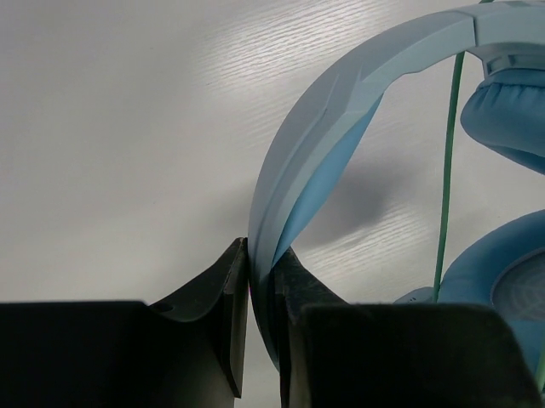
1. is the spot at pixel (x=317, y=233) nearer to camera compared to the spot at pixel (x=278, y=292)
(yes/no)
No
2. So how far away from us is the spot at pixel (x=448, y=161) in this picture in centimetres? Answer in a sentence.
By my estimate, the spot at pixel (x=448, y=161) is 30.2 centimeters from the camera.
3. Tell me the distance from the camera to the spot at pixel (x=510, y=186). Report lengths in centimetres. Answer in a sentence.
The camera is separated from the spot at pixel (x=510, y=186) by 31.3 centimeters.
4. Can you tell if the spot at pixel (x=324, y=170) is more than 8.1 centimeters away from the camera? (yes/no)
Yes
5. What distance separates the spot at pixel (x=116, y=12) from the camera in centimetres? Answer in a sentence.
The z-distance from the camera to the spot at pixel (x=116, y=12) is 25.0 centimeters.
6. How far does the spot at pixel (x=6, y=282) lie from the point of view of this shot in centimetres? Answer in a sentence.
The camera sees the spot at pixel (x=6, y=282) at a depth of 26.8 centimeters.
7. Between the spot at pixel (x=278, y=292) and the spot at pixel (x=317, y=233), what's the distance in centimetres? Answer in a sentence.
distance from the spot at pixel (x=278, y=292) to the spot at pixel (x=317, y=233) is roughly 21.2 centimeters
